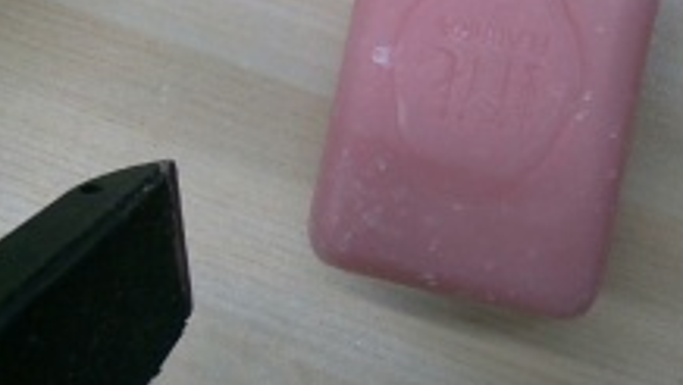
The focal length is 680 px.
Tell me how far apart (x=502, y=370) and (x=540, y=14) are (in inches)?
2.97

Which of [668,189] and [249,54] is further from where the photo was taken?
[249,54]

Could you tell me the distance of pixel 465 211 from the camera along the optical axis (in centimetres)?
11.3

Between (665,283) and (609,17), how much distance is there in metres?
0.060

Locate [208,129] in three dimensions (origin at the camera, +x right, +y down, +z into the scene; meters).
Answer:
(-0.028, -0.014, 0.156)

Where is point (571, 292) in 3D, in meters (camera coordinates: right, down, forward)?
(0.038, 0.017, 0.111)

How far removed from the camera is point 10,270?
7.1 centimetres

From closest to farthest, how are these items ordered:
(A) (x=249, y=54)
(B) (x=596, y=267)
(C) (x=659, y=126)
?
(B) (x=596, y=267)
(C) (x=659, y=126)
(A) (x=249, y=54)

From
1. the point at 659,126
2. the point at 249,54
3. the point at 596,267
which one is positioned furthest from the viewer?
the point at 249,54

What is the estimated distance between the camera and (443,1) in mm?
112

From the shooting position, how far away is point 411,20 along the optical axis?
11.4 cm

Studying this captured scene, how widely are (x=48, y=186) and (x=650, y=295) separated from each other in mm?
134

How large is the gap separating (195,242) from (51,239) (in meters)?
0.081

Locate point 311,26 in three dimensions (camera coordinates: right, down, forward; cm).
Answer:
(-0.6, -3.6, 14.9)

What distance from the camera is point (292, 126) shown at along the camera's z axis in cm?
15.1

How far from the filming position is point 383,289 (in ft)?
0.485

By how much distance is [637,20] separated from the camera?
106mm

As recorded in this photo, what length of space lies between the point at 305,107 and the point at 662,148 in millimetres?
76

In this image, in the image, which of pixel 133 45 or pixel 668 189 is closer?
pixel 668 189

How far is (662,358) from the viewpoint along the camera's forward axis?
0.134m

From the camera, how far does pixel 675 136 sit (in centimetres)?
13.1

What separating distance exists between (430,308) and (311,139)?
0.044 m

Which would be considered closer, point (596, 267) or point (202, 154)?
point (596, 267)
